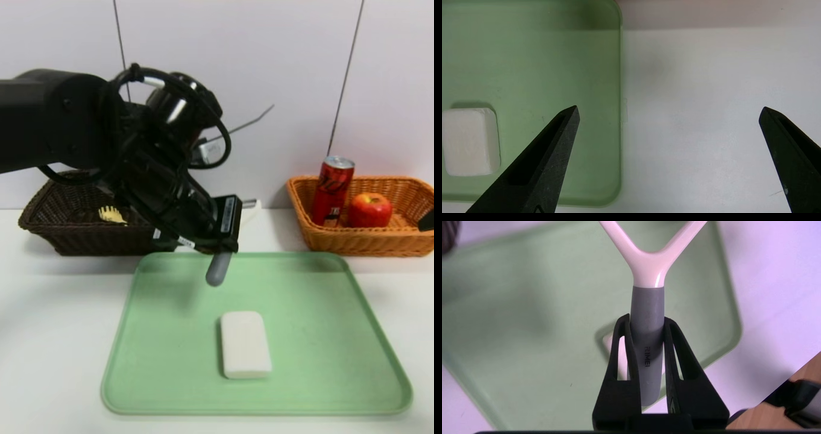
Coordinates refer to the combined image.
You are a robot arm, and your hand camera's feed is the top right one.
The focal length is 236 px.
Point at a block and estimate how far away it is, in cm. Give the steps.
Location: (469, 141)
Endpoints: (466, 107), (473, 176)
Span in the image = √((473 - 466)² + (176 - 107)²) = 69 px
True span ≈ 8.6 cm
Depth = focal length · true span / span in the image = 236 · 8.6 / 69 = 29.4 cm
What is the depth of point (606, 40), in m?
0.299
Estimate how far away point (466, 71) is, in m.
0.312
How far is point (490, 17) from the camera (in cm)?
30.5
